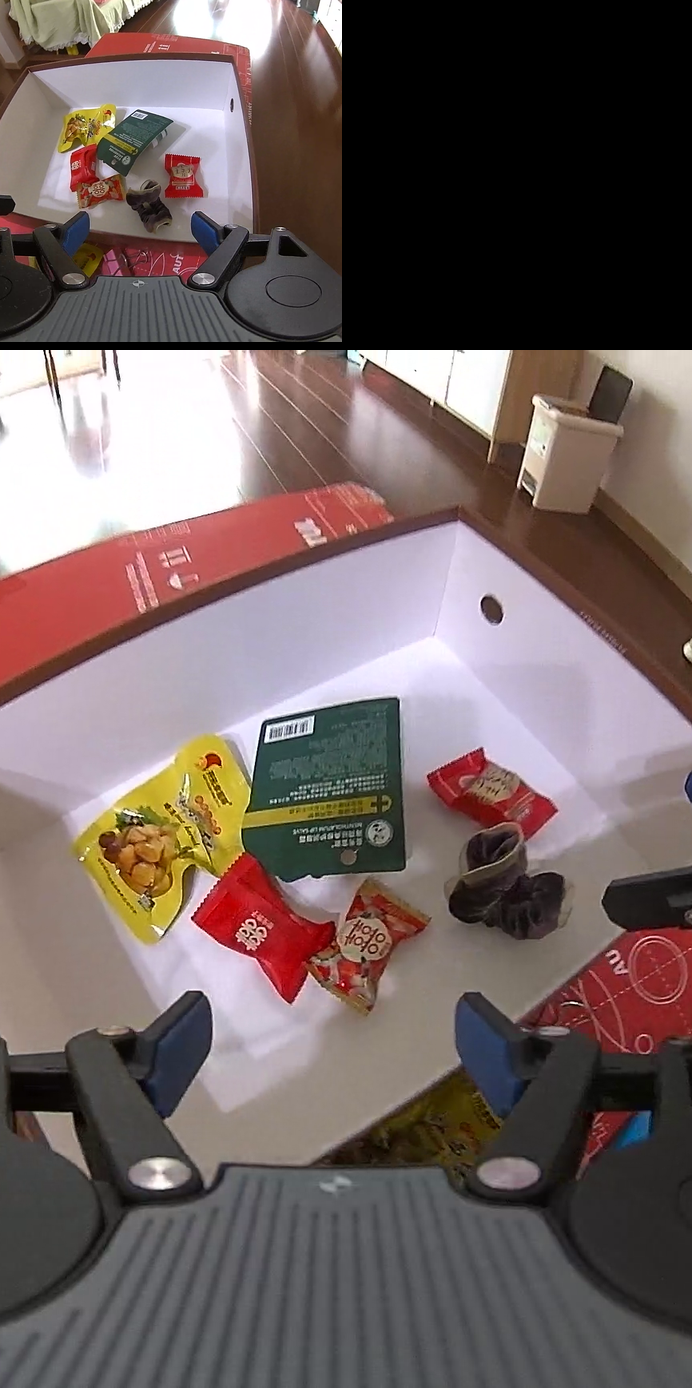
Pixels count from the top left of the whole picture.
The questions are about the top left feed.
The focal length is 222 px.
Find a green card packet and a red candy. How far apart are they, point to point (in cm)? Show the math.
Green card packet: pixel (136, 137), depth ≈ 31.2 cm
Red candy: pixel (82, 167), depth ≈ 31.4 cm
Difference across the image ≈ 8.8 cm
Depth difference = 31.4 − 31.2 = 0.2 cm
Straight-line distance = √(difference across the image² + depth difference²) = √(8.8² + 0.2²) = 8.8 cm
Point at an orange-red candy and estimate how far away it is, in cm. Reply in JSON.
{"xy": [100, 191], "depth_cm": 29.3}
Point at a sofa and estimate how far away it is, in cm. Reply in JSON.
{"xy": [79, 2], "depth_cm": 103.6}
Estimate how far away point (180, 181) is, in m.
0.27
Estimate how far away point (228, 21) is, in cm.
169.9
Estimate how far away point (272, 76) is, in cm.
127.6
